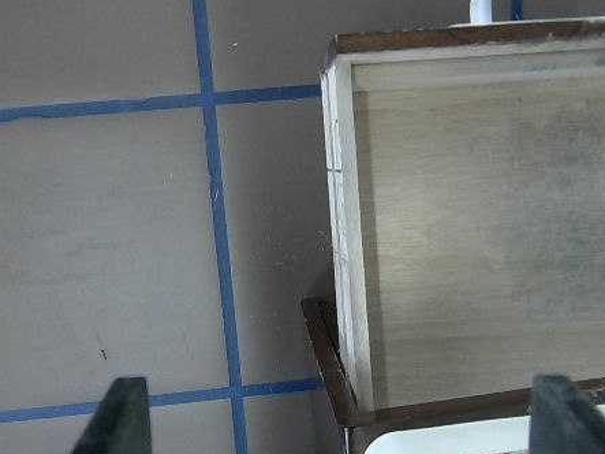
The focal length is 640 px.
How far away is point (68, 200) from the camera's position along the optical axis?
1.595 ft

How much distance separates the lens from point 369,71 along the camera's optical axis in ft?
1.113

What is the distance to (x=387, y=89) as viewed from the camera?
0.380 metres

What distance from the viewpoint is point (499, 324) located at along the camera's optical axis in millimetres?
396

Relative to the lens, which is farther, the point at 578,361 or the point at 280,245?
the point at 280,245

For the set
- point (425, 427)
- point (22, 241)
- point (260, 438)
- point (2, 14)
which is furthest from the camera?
point (260, 438)

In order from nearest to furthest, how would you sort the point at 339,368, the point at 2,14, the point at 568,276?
1. the point at 339,368
2. the point at 568,276
3. the point at 2,14

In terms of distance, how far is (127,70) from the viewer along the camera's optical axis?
18.63 inches

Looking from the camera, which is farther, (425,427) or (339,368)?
(339,368)

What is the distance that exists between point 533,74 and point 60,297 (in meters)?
0.377

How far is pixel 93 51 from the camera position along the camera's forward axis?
46.9cm

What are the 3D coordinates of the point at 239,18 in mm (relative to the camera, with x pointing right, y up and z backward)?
(-47, 155, -474)

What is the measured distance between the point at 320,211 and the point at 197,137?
111 millimetres

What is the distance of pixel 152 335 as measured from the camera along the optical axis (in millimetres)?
511

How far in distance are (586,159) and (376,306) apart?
15.7cm

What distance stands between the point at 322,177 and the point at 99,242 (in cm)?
18.2

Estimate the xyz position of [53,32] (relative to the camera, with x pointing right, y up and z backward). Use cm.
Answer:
(-18.2, 14.2, -46.4)

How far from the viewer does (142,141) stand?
483 millimetres

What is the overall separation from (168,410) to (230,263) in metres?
0.134

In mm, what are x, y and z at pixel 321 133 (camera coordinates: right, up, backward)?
(15, 72, -495)

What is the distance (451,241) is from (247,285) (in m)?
0.184

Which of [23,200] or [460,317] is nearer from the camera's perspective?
[460,317]

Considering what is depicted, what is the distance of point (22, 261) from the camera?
49.1 centimetres
